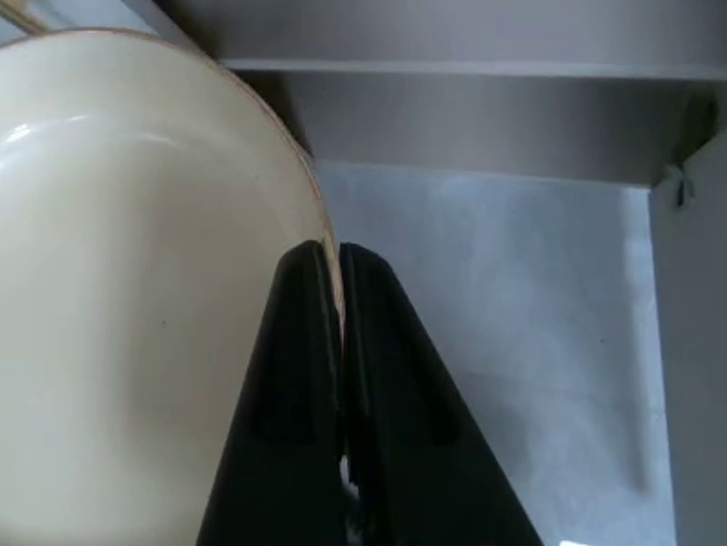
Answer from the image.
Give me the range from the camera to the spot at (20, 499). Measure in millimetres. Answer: 143 millimetres.
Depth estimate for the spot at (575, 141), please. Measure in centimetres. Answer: 67.7 centimetres.
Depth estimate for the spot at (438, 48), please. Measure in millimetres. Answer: 434 millimetres.
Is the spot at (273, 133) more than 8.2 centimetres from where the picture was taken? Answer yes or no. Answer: Yes.
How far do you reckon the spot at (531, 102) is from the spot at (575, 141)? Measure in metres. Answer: 0.063 metres.
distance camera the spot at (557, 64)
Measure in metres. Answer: 0.419 metres.
